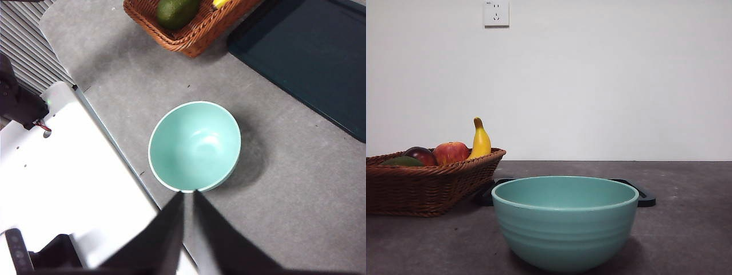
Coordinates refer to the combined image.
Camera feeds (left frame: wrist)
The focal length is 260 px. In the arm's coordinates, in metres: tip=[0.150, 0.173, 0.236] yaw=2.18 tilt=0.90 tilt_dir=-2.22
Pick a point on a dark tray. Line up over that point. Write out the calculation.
Dark tray: at (321, 62)
Where the gripper would land: (253, 241)
Offset right in the image: about 0.118 m
Offset up in the image: about 0.226 m
Image right, in the arm's axes = (cos(yaw), sin(yaw)) = (cos(2.18), sin(2.18)) = (-0.572, 0.820)
Image up, in the arm's axes = (-sin(yaw), cos(yaw)) = (-0.820, -0.572)
Move = offset right * image right + offset up * image up = 0.118 * (-0.572, 0.820) + 0.226 * (-0.820, -0.572) = (-0.253, -0.033) m
Goal = tip + move = (0.150, 0.173) + (-0.253, -0.033) = (-0.103, 0.140) m
Length of the move = sqrt((-0.253)^2 + (-0.033)^2) = 0.255 m
Lined up already (within 0.02 m)? 0.255 >= 0.02, so no
